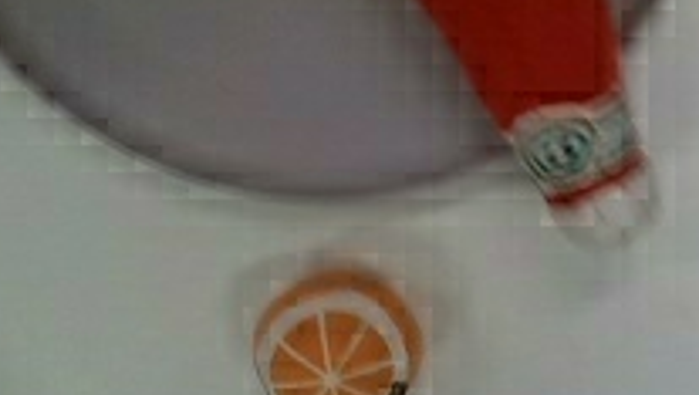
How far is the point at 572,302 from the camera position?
12.15 inches

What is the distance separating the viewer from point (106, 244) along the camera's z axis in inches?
13.02

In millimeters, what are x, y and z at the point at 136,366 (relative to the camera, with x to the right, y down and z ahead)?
(-63, 51, 320)

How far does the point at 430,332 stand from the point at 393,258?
0.084 ft

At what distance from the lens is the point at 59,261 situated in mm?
330

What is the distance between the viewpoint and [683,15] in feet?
1.04

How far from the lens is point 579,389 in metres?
0.30

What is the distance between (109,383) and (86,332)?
0.02 meters

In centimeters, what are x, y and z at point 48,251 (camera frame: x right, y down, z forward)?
(-9.1, 1.7, 33.1)

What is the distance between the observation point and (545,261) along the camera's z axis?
312 mm

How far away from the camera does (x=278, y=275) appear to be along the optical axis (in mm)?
323

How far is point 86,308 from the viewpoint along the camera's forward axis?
32.5 cm

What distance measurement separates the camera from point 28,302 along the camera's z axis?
1.075ft

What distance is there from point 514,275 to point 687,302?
0.05 meters

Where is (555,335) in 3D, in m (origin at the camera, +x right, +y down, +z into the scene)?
(0.061, 0.041, 0.307)
